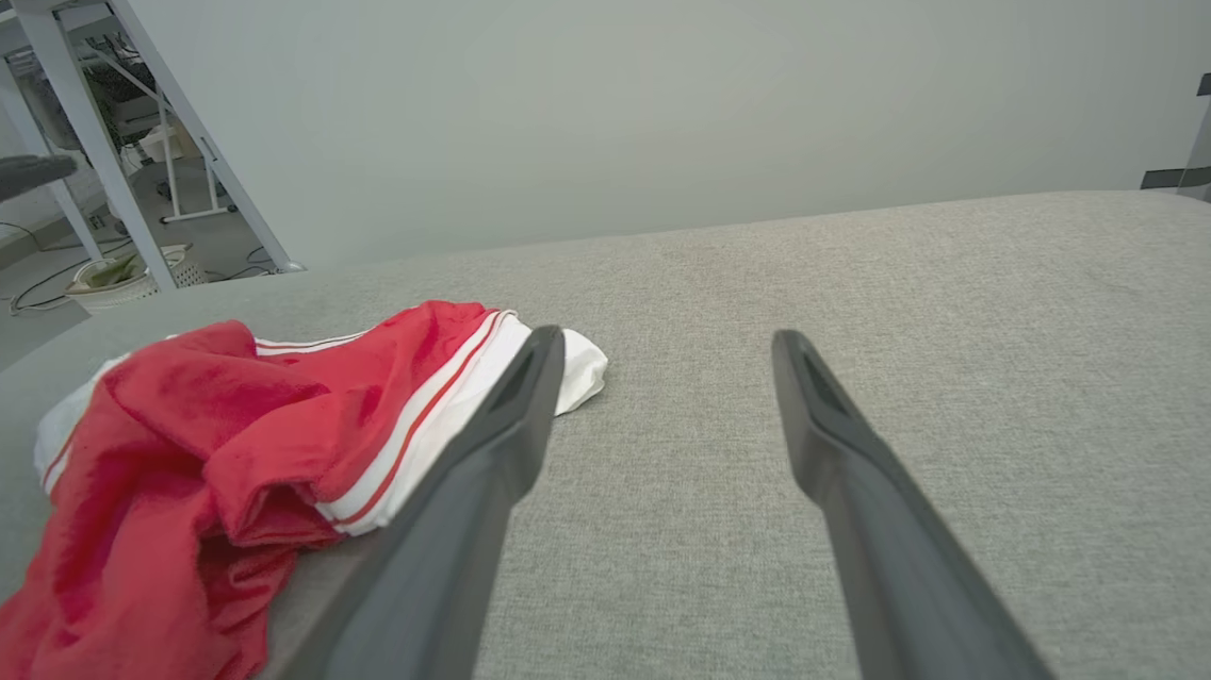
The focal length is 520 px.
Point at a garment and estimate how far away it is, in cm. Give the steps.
Location: (250, 447)
Endpoints: (99, 371), (302, 548)
Size in the image = sqrt((302 - 99)^2 + (548 - 371)^2) = 269 px
Actual size: about 10.1 cm
Distance = focal length * actual size / size in the image = 520 * 10.1 / 269 = 19.5 cm
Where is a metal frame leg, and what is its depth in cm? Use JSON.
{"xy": [94, 144], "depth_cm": 95.6}
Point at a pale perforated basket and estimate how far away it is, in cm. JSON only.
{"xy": [80, 289], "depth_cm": 126.1}
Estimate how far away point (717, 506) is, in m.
0.21
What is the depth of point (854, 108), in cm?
52.8
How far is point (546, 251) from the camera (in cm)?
43.5
